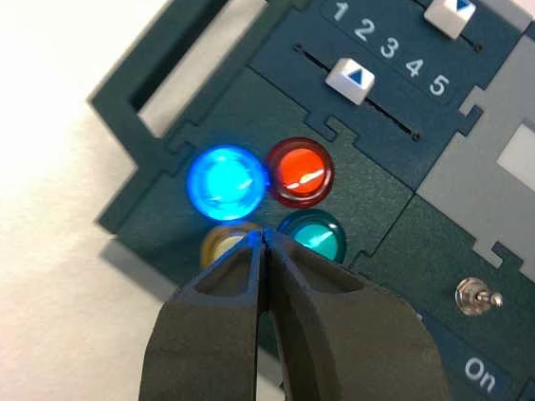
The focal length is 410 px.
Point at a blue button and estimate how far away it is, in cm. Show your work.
Location: (227, 178)
Opposite edges: (191, 165), (261, 200)
Span in the image = √((261 - 191)² + (200 - 165)²) = 78 px
Actual span ≈ 3.5 cm
Distance = focal length × actual span / span in the image = 410 × 3.5 / 78 = 18.4 cm
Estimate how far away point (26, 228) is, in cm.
27.0
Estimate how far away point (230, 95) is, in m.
0.20
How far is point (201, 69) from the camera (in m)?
0.29
